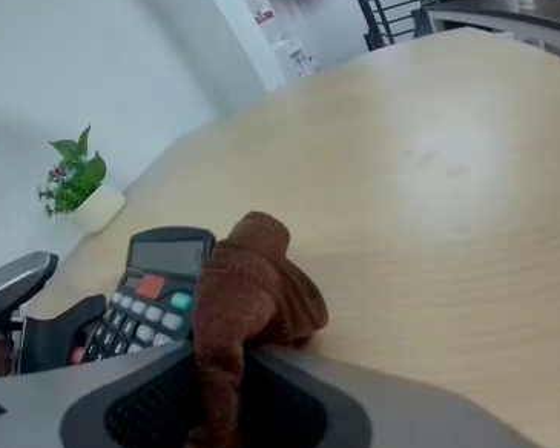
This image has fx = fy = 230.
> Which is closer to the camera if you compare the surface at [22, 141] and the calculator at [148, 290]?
The calculator at [148, 290].
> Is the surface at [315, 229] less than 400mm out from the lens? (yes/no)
Yes.
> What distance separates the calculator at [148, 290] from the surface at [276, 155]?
Approximately 231mm.
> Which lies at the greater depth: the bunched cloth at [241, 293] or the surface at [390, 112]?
The surface at [390, 112].
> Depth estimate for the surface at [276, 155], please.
Approximately 306mm.
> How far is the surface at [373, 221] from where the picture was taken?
Approximately 161mm.
